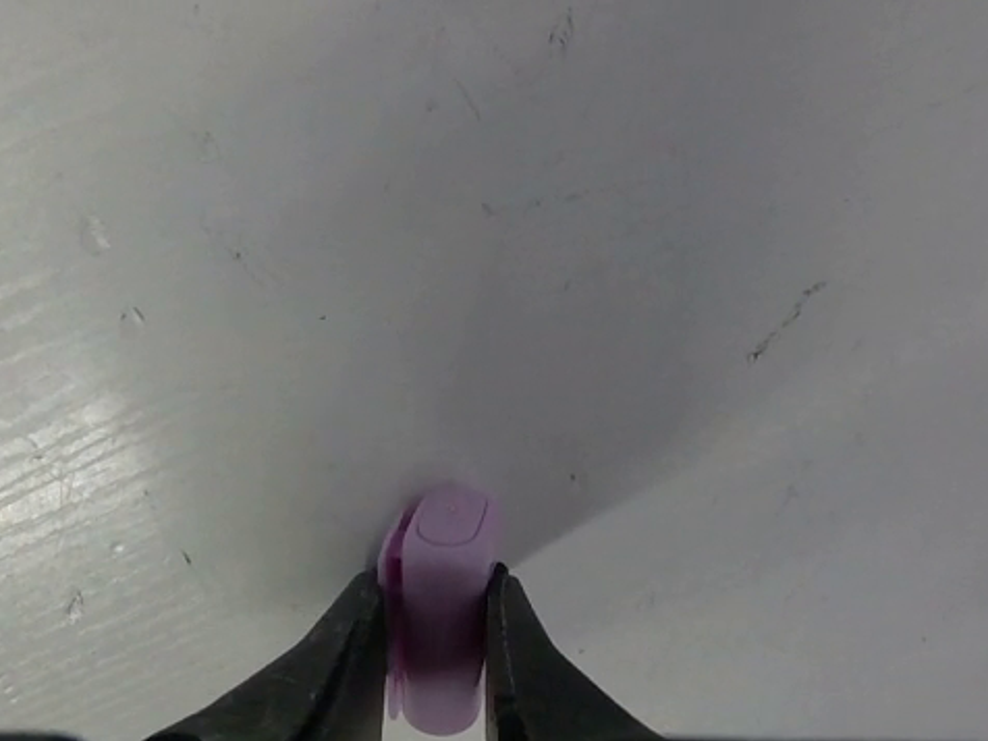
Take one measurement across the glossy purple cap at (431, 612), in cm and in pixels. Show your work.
True span ≈ 4.5 cm
Opposite edges: (419, 730), (446, 485)
Span in pixels = sqrt((446 - 419)^2 + (730 - 485)^2) = 246 px
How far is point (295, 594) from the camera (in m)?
0.148
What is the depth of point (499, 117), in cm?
11.6
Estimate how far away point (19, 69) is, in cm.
9.8
